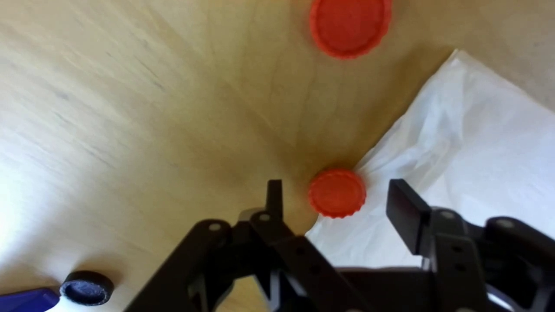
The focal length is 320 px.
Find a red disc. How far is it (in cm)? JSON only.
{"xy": [337, 193], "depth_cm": 17.9}
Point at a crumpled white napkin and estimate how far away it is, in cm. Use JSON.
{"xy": [498, 156], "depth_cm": 17.4}
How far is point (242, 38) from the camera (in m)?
0.134
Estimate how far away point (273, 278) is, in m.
0.103
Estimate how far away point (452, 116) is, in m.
0.161
